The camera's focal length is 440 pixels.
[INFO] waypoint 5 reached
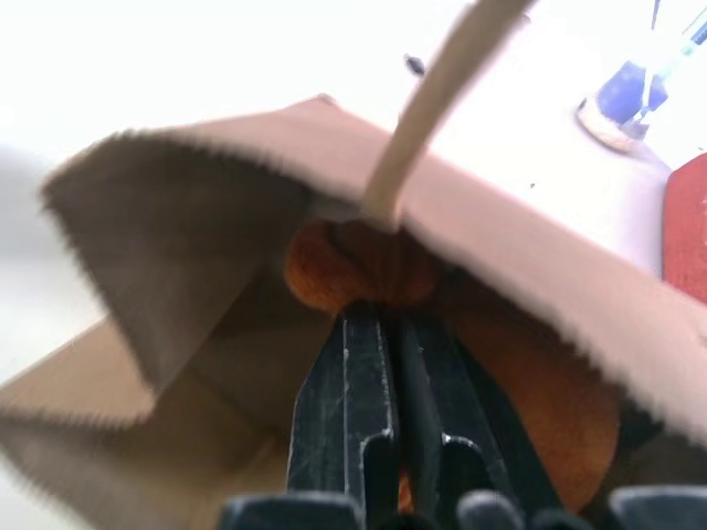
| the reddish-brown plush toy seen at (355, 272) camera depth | 3.7 inches. |
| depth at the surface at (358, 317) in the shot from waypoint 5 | 3.2 inches. |
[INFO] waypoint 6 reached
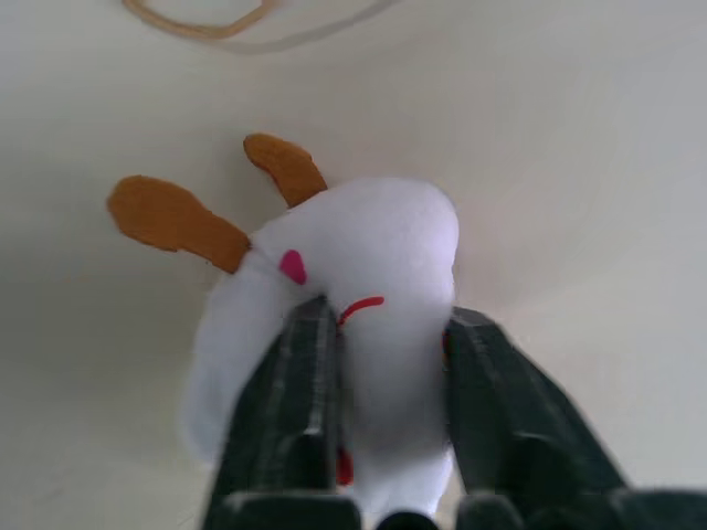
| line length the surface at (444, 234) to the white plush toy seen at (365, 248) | 0.7 inches. |
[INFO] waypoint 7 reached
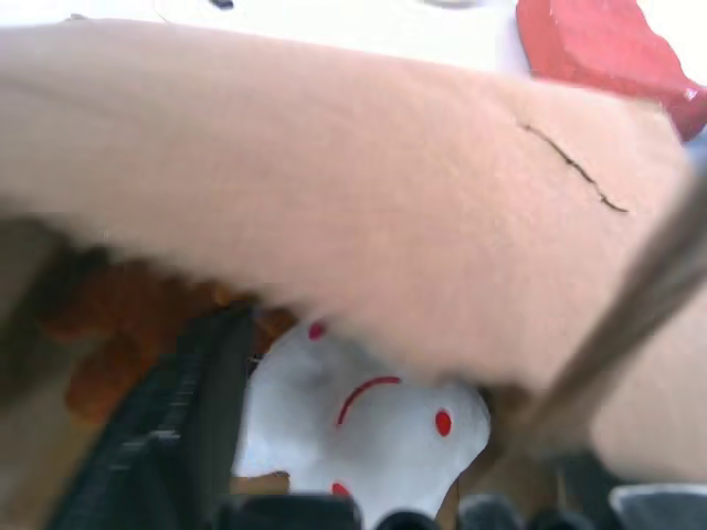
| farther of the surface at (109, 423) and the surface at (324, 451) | The surface at (324, 451). |
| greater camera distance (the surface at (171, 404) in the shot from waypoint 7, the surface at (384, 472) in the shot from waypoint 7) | The surface at (384, 472) in the shot from waypoint 7. |
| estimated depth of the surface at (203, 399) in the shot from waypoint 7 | 2.7 inches. |
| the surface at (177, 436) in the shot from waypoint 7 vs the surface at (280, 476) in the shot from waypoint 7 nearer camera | The surface at (177, 436) in the shot from waypoint 7. |
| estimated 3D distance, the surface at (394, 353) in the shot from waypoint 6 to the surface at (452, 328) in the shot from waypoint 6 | 0.5 inches. |
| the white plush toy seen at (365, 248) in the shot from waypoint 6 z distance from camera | 3.5 inches. |
